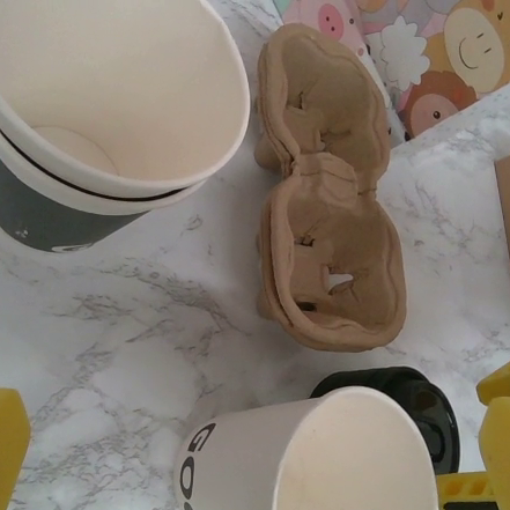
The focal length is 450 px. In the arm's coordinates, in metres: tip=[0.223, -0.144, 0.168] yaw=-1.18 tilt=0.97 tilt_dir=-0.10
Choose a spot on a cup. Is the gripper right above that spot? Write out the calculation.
Cup: at (327, 474)
Where the gripper would land: (71, 412)
Gap right in the picture ≈ 0.120 m
Gap up in the picture ≈ -0.029 m
Picture right, in the arm's axes = (cos(yaw), sin(yaw)) = (cos(-1.18), sin(-1.18)) = (0.381, -0.925)
Picture up, in the arm's axes = (-sin(yaw), cos(yaw)) = (0.925, 0.381)
Move = gap right × picture right + gap up × picture up = 0.120 × (0.381, -0.925) + (-0.029) × (0.925, 0.381) = (0.019, -0.122) m
Goal = tip + move = (0.223, -0.144) + (0.019, -0.122) = (0.242, -0.266) m
Distance to move = √(0.019² + (-0.122)²) = 0.123 m
Lined up (within 0.02 m)? 0.123 ≥ 0.02, so no
